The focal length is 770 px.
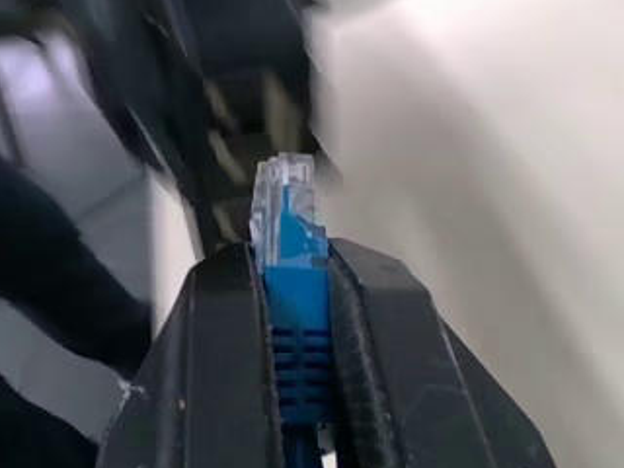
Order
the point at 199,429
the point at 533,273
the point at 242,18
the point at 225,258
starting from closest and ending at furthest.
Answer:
the point at 199,429
the point at 225,258
the point at 242,18
the point at 533,273

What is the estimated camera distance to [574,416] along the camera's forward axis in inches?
7.84

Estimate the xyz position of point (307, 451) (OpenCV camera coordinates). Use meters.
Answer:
(-0.001, 0.022, 0.079)

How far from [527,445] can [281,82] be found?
6.7 centimetres

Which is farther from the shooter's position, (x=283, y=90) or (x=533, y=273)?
(x=533, y=273)

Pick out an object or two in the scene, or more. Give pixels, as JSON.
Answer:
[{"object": "blue Ethernet cable", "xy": [293, 293]}]

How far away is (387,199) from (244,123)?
6.22 inches

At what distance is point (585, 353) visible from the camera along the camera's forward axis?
0.208 meters

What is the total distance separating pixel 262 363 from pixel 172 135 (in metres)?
0.061

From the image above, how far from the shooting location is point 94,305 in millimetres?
930

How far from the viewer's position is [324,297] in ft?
0.285

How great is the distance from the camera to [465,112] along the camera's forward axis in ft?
0.939

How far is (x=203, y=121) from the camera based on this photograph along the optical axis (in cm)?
11.6

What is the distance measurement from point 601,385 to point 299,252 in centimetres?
13.7

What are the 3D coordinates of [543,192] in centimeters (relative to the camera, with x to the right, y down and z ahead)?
(7.0, -1.3, 24.8)

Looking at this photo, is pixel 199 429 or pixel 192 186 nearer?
pixel 199 429

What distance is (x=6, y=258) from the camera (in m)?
0.832

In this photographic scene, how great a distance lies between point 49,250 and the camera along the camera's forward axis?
0.868m
